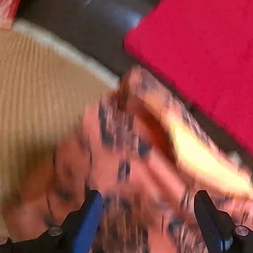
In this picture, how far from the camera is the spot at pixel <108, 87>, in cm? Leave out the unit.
34.3

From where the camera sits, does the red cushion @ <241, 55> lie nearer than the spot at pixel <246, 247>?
No

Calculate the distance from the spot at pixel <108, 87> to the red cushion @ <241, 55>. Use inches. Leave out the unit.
12.3

